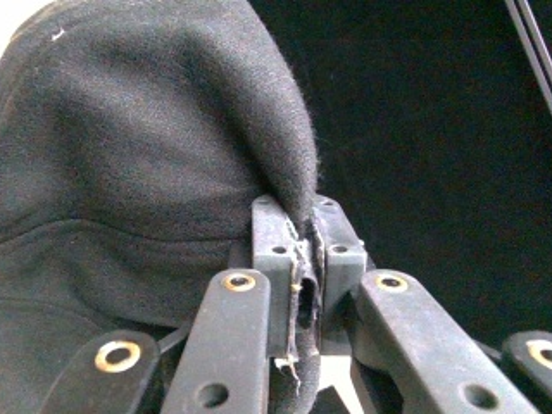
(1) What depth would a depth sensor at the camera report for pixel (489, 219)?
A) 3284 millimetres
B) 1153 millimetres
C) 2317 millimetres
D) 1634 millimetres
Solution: B
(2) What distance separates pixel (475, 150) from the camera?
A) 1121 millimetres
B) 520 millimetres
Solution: A
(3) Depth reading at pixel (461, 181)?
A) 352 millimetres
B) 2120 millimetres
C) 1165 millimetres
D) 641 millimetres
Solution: C
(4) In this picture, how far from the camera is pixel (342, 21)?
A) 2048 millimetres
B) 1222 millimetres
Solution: B
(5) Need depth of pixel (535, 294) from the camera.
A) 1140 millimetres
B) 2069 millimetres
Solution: A
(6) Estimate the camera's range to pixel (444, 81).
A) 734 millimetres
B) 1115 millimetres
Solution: B
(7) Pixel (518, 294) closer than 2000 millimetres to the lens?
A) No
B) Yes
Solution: B
